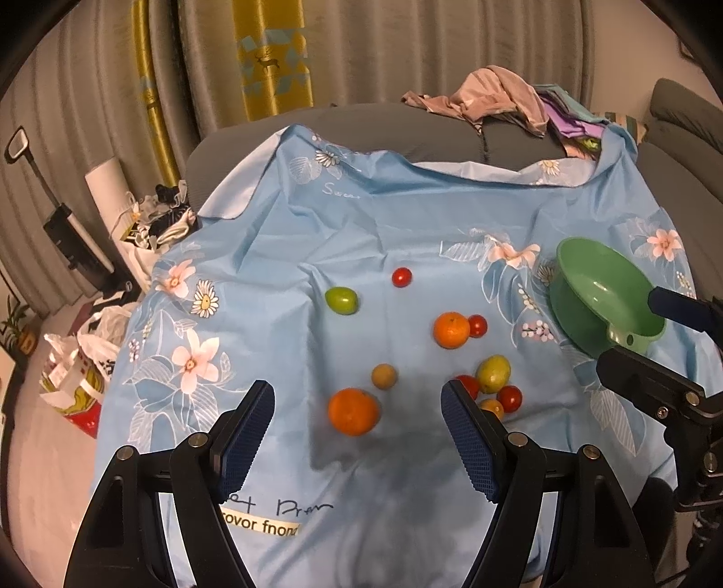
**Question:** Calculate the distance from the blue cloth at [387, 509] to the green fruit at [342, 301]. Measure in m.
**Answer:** 0.237 metres

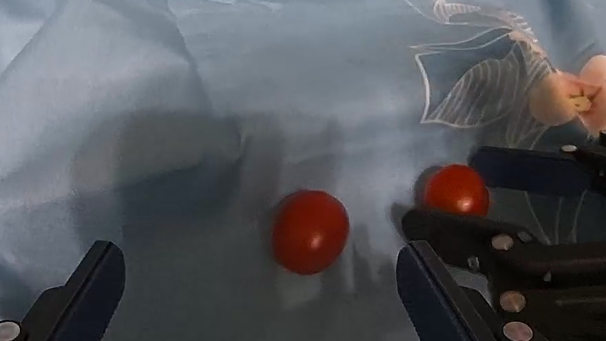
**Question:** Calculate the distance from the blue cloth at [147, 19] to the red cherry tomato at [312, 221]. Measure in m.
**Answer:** 0.114 metres

